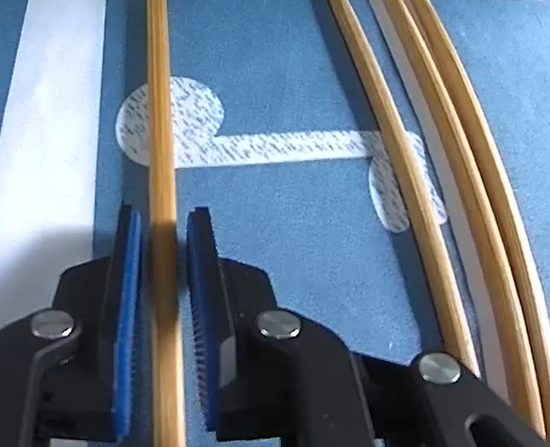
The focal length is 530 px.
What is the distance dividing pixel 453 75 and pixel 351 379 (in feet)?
0.473

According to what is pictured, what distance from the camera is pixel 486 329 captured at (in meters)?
0.145

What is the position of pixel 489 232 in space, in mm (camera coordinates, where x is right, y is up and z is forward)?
(67, -6, 154)

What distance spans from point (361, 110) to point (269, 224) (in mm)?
55

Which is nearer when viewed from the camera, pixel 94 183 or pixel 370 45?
pixel 94 183

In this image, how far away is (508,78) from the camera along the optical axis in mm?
198

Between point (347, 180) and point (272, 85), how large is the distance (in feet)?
0.132

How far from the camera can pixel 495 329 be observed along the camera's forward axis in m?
0.146

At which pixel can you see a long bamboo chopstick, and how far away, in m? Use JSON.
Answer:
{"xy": [161, 70], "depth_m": 0.153}

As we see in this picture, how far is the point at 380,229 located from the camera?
151 mm

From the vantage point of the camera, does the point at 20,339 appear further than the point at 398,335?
No

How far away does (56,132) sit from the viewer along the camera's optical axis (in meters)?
0.139

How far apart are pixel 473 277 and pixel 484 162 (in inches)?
1.63

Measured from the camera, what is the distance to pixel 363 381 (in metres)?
0.082

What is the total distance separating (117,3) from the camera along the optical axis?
0.546 ft

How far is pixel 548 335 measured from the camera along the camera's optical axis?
147 mm

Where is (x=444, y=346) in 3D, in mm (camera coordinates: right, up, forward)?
(48, -36, 140)
